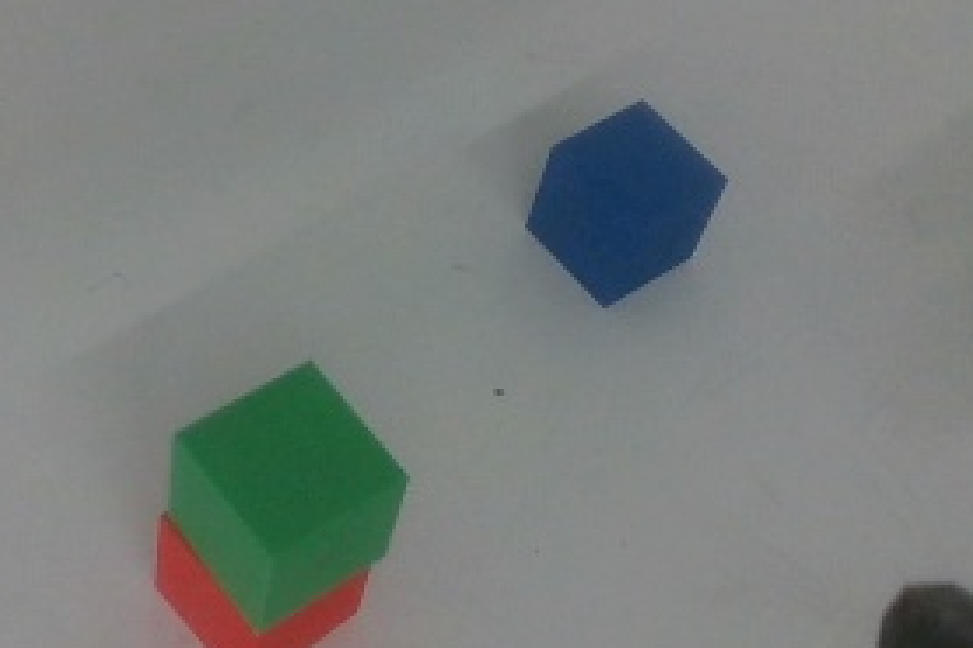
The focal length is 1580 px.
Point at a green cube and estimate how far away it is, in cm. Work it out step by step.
Pixel: (285, 471)
Endpoints: (197, 550), (369, 435)
Apparent size = sqrt((369 - 197)^2 + (550 - 435)^2) = 207 px
Real size: about 6.5 cm
Distance = focal length * real size / apparent size = 1580 * 6.5 / 207 = 49.6 cm
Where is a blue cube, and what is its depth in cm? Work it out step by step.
Pixel: (635, 183)
Endpoints: (560, 262), (683, 138)
Apparent size = sqrt((683 - 560)^2 + (262 - 138)^2) = 175 px
Real size: about 7.1 cm
Distance = focal length * real size / apparent size = 1580 * 7.1 / 175 = 64.1 cm
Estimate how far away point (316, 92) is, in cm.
73.2
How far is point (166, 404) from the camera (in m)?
0.612
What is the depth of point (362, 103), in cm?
73.1
